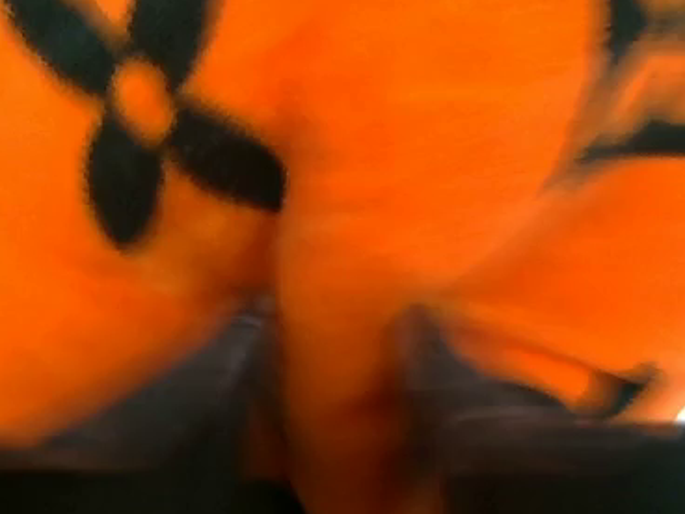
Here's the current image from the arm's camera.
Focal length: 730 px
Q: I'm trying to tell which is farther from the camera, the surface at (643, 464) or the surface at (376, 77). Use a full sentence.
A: Depth comparison of the surface at (643, 464) and the surface at (376, 77): the farther is the surface at (376, 77).
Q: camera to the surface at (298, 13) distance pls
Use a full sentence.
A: The estimated depth of the surface at (298, 13) from the camera is 11.9 cm.
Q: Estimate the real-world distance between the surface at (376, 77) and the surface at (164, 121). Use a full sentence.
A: As the crow flies, the surface at (376, 77) to the surface at (164, 121) is 3.7 cm.
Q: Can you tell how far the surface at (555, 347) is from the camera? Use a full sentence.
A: From the lens, the surface at (555, 347) is about 12.7 cm away.
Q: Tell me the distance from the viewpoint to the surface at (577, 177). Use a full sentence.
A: Along the camera's viewing axis, the surface at (577, 177) is 12.3 cm out.
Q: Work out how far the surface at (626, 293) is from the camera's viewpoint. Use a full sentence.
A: The range from the camera to the surface at (626, 293) is 12.9 cm.
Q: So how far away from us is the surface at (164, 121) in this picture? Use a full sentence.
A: The surface at (164, 121) is at a depth of 12.4 cm.
